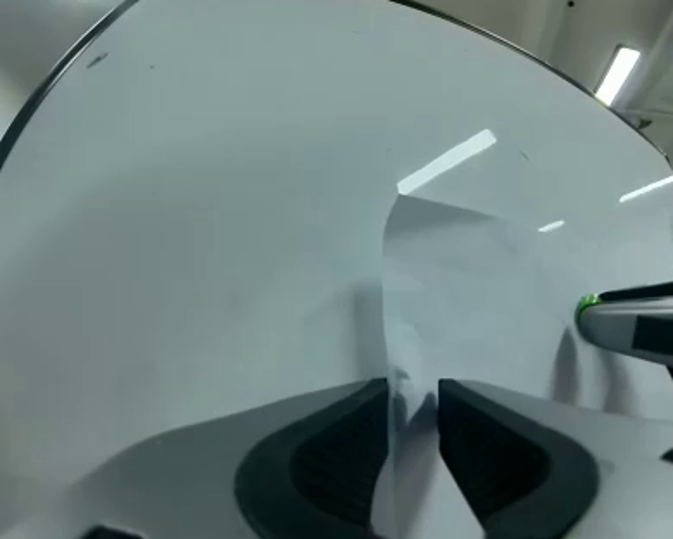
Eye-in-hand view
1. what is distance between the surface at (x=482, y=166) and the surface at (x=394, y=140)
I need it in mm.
69 mm.
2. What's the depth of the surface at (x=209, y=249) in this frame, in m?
0.121 m.
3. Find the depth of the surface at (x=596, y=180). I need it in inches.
7.3 in.
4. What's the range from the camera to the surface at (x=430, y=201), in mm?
141 mm.
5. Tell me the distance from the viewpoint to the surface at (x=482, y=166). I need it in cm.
15.8 cm.
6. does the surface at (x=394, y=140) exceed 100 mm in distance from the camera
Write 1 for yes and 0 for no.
1
